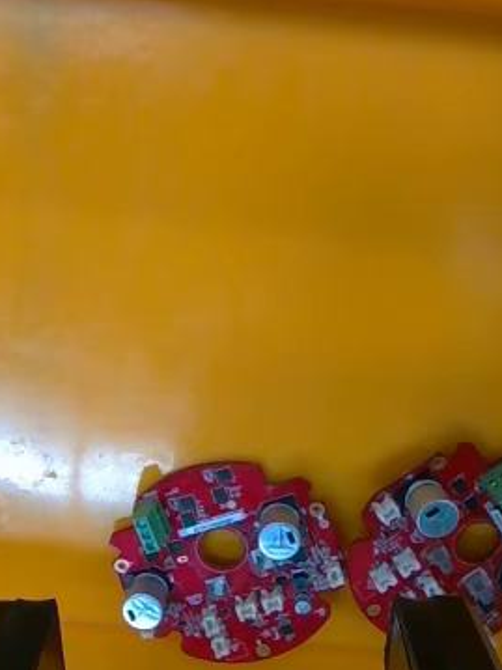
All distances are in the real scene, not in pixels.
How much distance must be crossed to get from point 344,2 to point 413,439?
0.534ft

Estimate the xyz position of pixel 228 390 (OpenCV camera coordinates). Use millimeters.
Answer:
(-9, 21, 281)

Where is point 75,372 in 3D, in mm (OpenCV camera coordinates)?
(-66, 14, 278)

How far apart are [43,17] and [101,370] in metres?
0.126

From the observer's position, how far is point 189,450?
293 millimetres

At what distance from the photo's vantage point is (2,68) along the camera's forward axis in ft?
0.754

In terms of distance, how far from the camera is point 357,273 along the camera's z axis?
26.1 centimetres

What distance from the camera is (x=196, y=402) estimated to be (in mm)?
284

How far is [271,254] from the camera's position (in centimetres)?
25.8

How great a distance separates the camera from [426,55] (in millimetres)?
228

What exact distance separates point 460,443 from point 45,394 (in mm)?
161

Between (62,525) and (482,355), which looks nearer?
(482,355)

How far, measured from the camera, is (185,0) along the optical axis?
22.1cm

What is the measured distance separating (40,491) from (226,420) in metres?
0.084

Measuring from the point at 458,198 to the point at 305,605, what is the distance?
171mm

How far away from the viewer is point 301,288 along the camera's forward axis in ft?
0.863

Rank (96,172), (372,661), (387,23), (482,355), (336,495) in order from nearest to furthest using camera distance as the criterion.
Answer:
(387,23) < (96,172) < (482,355) < (336,495) < (372,661)

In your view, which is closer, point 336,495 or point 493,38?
point 493,38

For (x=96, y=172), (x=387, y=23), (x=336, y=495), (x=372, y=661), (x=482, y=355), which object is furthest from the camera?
(x=372, y=661)

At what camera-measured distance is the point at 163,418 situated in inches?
11.29

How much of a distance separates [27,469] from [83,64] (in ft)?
0.528

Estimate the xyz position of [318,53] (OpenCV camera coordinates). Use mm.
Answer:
(21, -90, 228)
